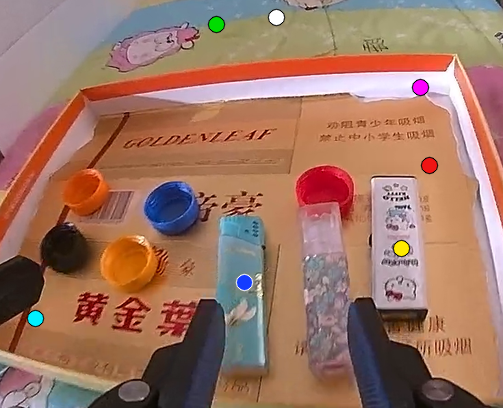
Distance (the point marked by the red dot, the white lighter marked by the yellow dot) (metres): 0.07
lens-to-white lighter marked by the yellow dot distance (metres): 0.18
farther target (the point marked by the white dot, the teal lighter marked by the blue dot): point marked by the white dot
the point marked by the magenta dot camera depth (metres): 0.27
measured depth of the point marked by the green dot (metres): 0.45
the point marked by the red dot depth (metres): 0.23
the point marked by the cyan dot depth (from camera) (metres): 0.22
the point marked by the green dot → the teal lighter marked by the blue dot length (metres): 0.35
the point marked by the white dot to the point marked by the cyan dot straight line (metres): 0.37
